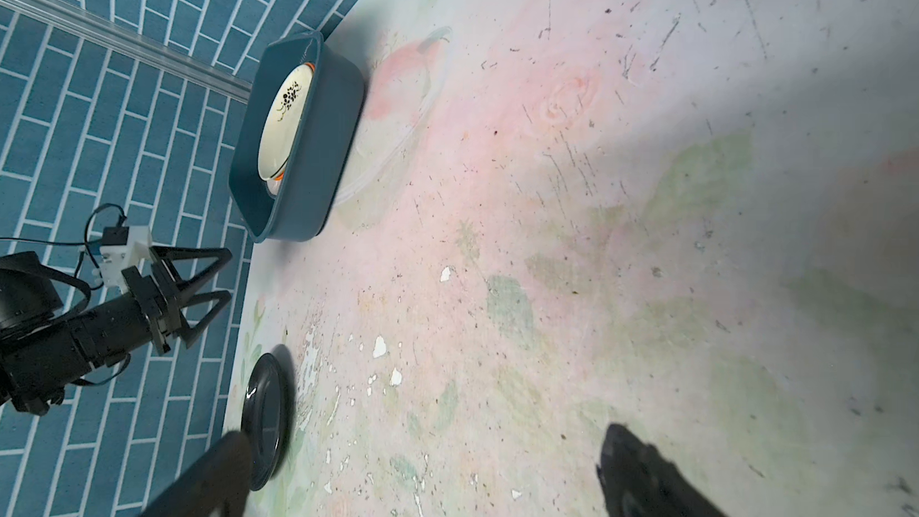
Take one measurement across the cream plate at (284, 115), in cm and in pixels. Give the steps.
True size ≈ 15.2 cm
Edges: (264, 179), (301, 65)
Size in the image = √((301 - 264)² + (179 - 65)²) = 120 px
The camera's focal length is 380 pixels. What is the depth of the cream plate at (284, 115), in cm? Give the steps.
Depth = focal length × true size / size in the image = 380 × 15.2 / 120 = 48.1 cm
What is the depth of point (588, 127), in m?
0.22
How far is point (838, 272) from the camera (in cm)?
13.3
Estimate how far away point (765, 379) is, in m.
0.14
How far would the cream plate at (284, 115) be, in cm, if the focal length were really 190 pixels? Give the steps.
Depth = focal length × true size / size in the image = 190 × 15.2 / 120 = 24.1 cm
